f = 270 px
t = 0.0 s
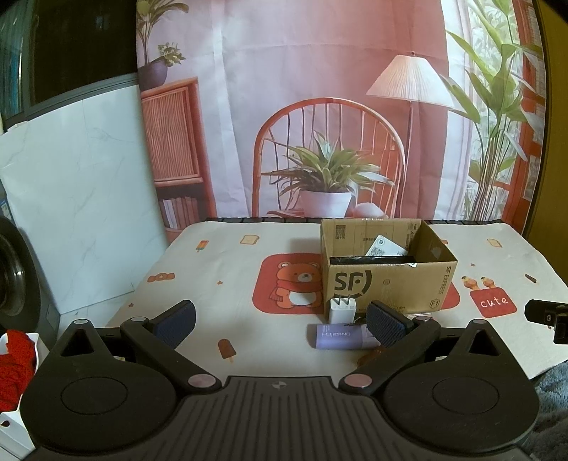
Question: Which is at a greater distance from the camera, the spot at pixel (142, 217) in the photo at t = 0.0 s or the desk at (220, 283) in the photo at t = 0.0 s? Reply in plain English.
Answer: Looks like the spot at pixel (142, 217) in the photo at t = 0.0 s.

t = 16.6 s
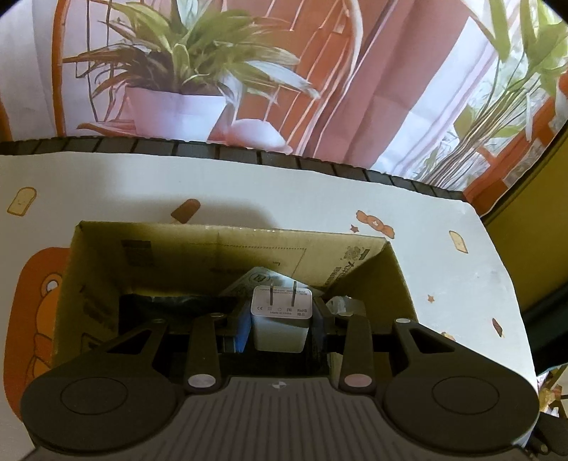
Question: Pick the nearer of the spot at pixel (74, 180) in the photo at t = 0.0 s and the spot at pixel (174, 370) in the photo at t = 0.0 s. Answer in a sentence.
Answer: The spot at pixel (174, 370) in the photo at t = 0.0 s is closer to the camera.

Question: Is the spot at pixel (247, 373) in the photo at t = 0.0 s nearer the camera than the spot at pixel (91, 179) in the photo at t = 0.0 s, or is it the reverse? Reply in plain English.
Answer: Going with the spot at pixel (247, 373) in the photo at t = 0.0 s.

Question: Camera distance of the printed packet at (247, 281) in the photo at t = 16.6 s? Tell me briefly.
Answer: Somewhere near 7.2 inches.

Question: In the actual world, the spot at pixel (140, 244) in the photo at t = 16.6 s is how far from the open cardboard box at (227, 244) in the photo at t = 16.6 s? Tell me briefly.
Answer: Approximately 2.0 inches.

